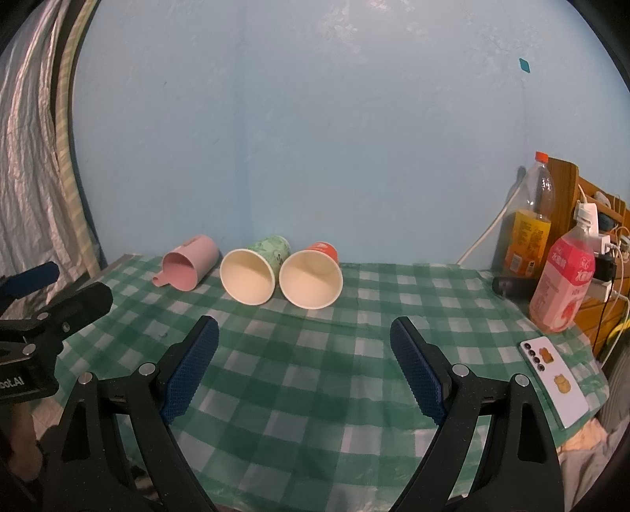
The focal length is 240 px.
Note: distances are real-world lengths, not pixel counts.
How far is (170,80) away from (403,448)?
0.593 metres

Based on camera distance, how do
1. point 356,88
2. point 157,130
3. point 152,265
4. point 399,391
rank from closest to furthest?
point 399,391
point 356,88
point 157,130
point 152,265

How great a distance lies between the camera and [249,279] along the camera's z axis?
0.347 meters

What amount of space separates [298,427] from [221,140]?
0.402 metres

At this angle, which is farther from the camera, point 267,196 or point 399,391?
point 267,196

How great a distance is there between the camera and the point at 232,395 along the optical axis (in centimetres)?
21.6

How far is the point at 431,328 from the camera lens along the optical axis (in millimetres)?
281

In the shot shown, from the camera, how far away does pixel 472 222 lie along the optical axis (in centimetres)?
34.6

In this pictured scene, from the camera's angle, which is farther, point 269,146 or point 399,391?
point 269,146

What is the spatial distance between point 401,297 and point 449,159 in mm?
226

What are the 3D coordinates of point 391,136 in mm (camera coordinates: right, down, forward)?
(121, -183, 302)

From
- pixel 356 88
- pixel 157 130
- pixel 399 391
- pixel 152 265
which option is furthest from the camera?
pixel 152 265

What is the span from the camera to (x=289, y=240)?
1.388 ft

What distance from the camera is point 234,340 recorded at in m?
0.286

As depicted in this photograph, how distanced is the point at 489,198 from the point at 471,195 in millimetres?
39

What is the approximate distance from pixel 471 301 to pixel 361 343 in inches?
7.80

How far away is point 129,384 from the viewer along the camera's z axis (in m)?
0.057

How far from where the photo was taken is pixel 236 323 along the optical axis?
1.029 feet

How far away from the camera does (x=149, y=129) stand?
33.3 cm

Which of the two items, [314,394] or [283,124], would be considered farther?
[283,124]

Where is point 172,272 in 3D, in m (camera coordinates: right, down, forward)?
(-0.227, 0.015, 0.366)

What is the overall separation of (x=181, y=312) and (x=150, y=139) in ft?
1.064

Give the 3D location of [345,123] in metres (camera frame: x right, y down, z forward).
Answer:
(0.055, -0.200, 0.303)
